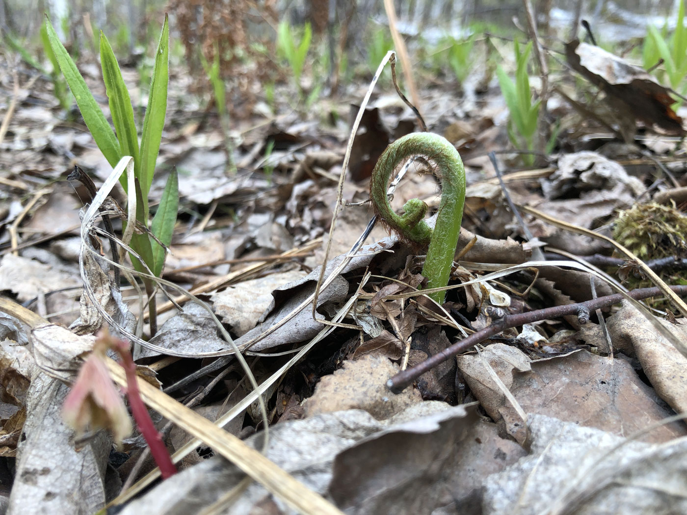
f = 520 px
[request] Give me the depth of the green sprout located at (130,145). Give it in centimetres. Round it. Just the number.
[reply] 17
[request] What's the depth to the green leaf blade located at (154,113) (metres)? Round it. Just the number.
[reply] 0.16
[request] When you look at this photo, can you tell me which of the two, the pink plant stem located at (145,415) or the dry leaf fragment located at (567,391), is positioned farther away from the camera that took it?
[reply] dry leaf fragment
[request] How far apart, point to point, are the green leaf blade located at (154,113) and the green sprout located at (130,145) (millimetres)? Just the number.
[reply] 13
